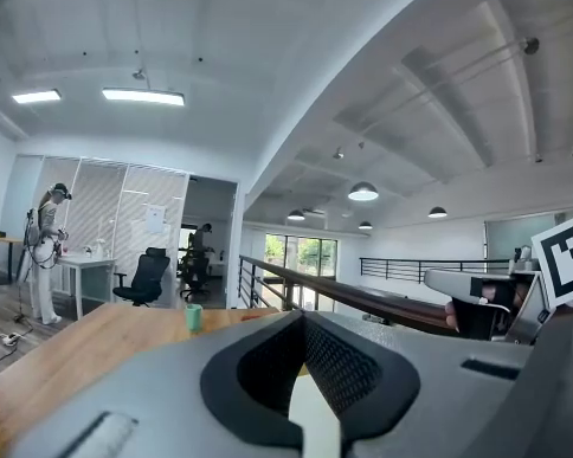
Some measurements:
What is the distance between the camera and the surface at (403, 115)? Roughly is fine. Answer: 252 centimetres
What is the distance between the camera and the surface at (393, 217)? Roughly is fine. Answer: 622 centimetres
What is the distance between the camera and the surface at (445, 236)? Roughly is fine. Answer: 449 centimetres
